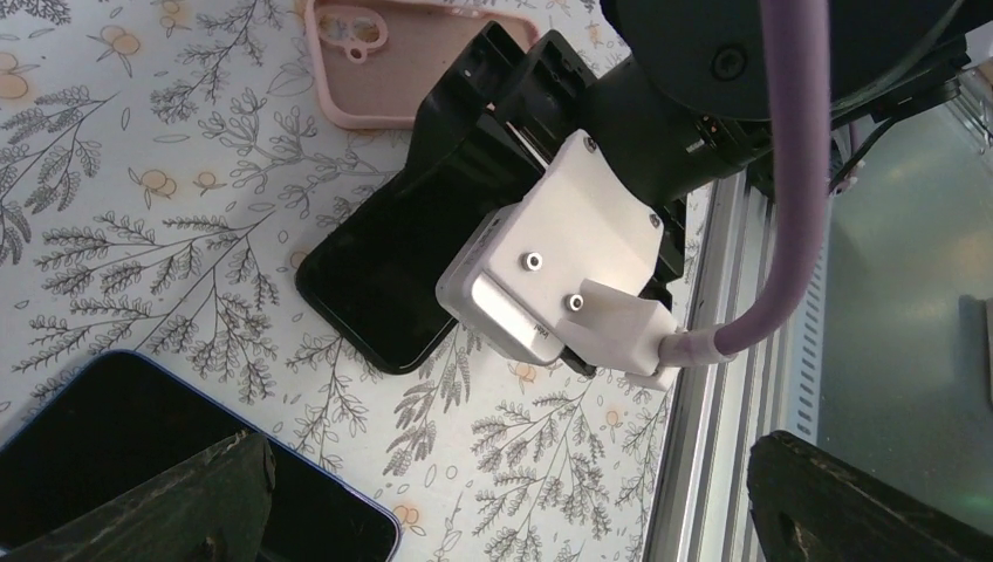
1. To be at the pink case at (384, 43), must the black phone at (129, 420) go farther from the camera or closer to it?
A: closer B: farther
B
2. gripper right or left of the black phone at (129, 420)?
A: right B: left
A
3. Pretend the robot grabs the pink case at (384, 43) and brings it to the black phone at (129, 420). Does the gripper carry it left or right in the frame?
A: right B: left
B
